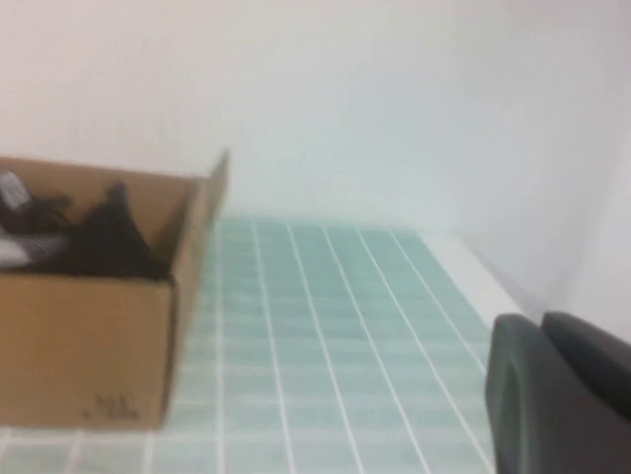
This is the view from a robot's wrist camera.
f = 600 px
(1) Estimate the distance between the camera and the spot at (x=462, y=96). Measure in cm. Answer in JSON.
Solution: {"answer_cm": 68.0}
(2) How far apart, point to point, are the spot at (x=535, y=181) and the box at (x=90, y=346) in cm? Answer in JSON.
Solution: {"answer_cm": 56.5}
(3) Tell me the distance from the viewpoint to the dark shoe at (x=109, y=238). Measure in cm. Answer in JSON.
Solution: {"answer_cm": 40.4}
(4) How far is the box at (x=90, y=346) from where the picture was taken in cm? Answer in JSON.
Solution: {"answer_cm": 37.2}
(5) The spot at (x=292, y=451) is it farther from camera than the spot at (x=378, y=266)? Answer in JSON.
Solution: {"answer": false}
(6) The spot at (x=42, y=292) further away than the spot at (x=347, y=237)? Answer in JSON.
Solution: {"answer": false}
(7) What's the distance from my viewpoint to the spot at (x=611, y=23) in cm? Answer in JSON.
Solution: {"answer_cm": 66.3}
(8) how far between the spot at (x=462, y=96) and the dark shoe at (x=109, y=238)
Measure in cm. Answer in JSON.
Solution: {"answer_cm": 44.4}
